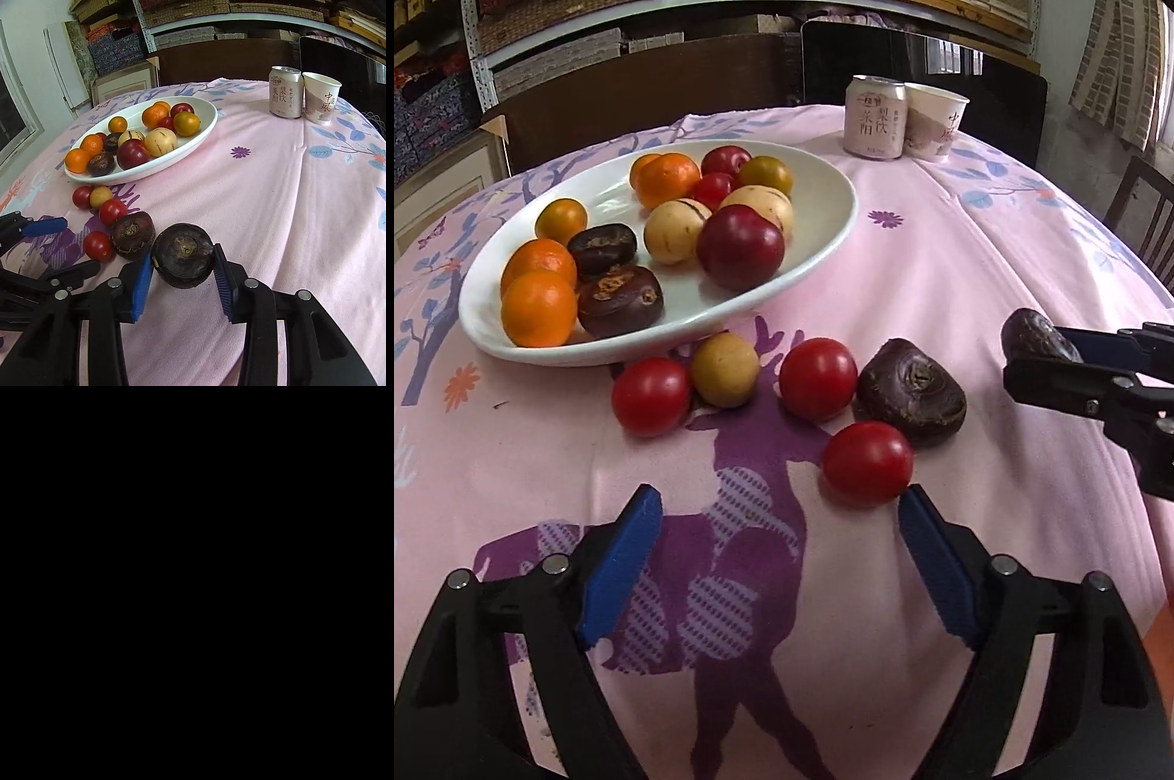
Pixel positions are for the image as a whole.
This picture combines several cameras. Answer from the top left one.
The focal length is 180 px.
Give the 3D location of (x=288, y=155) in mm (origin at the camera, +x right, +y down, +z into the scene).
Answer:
(121, -49, 207)

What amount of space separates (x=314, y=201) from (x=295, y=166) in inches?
2.13

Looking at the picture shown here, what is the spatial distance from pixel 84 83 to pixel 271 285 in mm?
1724

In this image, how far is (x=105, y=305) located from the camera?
0.06 meters

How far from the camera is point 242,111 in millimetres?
309

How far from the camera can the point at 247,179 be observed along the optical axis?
7.55 inches

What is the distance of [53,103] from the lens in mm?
960

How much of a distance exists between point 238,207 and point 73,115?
154.8 cm

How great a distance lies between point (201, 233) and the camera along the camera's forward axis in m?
0.11

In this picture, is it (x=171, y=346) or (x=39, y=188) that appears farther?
(x=39, y=188)

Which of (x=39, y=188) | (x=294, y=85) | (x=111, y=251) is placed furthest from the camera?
(x=39, y=188)

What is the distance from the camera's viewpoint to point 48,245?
0.576ft

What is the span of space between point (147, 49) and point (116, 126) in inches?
44.97

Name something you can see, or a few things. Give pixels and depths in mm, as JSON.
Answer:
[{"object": "pink cloth", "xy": [271, 192], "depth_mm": 173}, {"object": "plate", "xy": [200, 134], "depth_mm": 200}, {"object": "can", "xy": [285, 92], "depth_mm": 243}]

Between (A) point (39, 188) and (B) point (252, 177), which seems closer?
(B) point (252, 177)

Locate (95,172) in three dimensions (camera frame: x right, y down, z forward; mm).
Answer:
(-130, -29, 220)

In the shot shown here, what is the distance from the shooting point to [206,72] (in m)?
0.92

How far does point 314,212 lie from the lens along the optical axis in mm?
145
